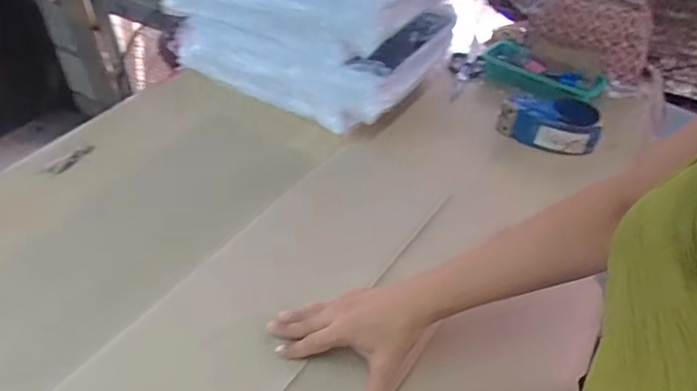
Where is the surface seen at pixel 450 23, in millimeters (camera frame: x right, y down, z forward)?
(204, -346, 1048)

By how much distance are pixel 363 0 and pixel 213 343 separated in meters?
0.519

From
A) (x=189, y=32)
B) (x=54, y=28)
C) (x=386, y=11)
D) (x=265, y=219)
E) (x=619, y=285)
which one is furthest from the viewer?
(x=54, y=28)

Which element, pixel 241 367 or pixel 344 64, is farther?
pixel 344 64

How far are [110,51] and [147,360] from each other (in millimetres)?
1997

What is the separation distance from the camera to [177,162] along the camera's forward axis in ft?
3.045

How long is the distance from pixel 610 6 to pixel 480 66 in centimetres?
27.0

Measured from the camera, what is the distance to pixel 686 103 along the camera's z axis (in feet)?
3.895

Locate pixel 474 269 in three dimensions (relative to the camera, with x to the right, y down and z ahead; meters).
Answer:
(0.119, 0.071, 0.496)

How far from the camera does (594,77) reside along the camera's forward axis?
41.61 inches

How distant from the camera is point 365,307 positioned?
49.3 cm

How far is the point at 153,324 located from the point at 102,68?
211.2 centimetres

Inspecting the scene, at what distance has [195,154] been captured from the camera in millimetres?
929

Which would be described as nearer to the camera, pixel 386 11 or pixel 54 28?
pixel 386 11

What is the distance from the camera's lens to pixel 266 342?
541mm

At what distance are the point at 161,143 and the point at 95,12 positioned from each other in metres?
1.425

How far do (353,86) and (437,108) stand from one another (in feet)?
0.726

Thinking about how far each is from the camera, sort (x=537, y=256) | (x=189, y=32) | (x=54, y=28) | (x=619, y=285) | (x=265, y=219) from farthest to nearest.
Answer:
(x=54, y=28) > (x=189, y=32) > (x=265, y=219) > (x=537, y=256) > (x=619, y=285)

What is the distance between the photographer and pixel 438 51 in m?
1.023

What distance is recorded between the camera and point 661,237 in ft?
0.853

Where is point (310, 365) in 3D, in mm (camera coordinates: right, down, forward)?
(-37, 166, 510)

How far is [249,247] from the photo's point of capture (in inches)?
26.95

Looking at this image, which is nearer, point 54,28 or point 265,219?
point 265,219
